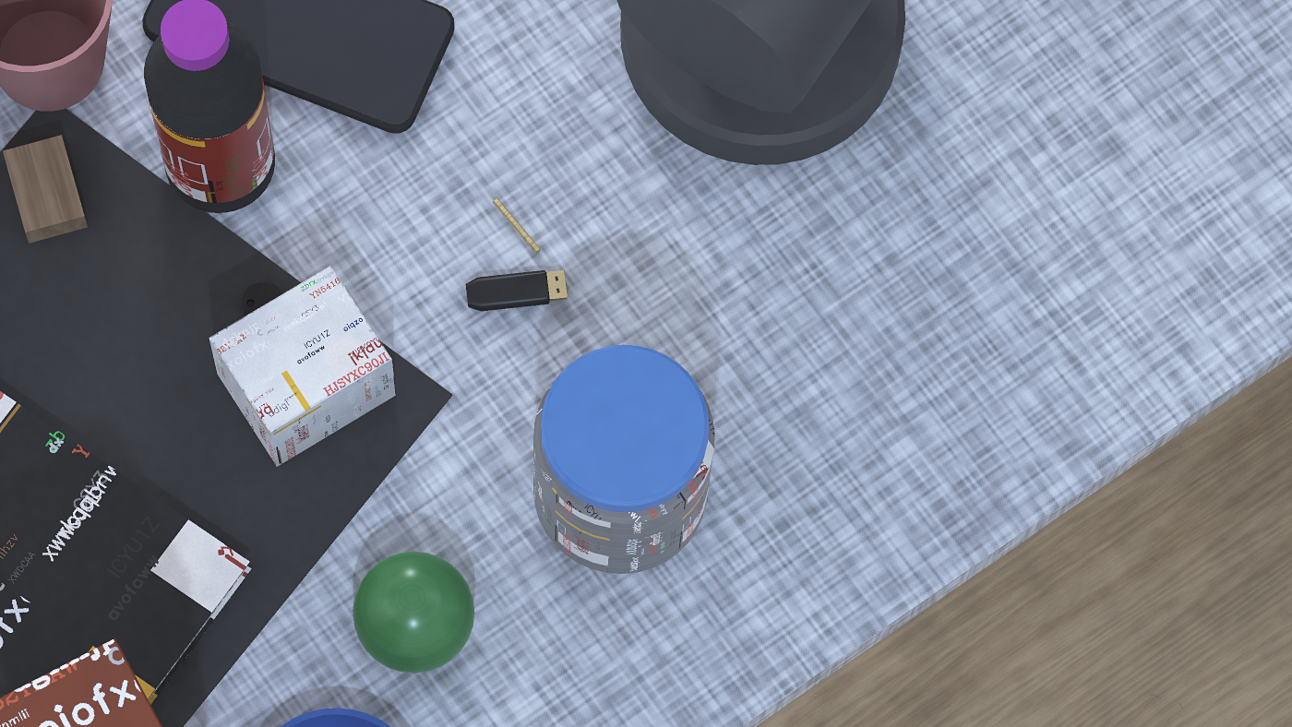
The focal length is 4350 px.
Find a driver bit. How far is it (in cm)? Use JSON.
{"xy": [516, 225], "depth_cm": 210.9}
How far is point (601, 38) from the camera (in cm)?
214.3
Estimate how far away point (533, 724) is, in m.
2.038
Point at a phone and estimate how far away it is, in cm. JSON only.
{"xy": [341, 51], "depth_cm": 212.9}
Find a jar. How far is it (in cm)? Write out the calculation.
Location: (622, 458)
Endpoints: (533, 459), (711, 459)
Apparent span = 711 - 533 = 178 px
Actual span ≈ 8.1 cm
Distance = focal length * actual span / apparent span = 4350 * 8.1 / 178 = 197.9 cm
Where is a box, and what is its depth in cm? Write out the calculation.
Location: (304, 365)
Endpoints: (237, 405), (369, 326)
Apparent span = sqrt((369 - 237)^2 + (405 - 326)^2) = 154 px
Actual span ≈ 7.4 cm
Distance = focal length * actual span / apparent span = 4350 * 7.4 / 154 = 209.0 cm
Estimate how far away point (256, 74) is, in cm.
199.9
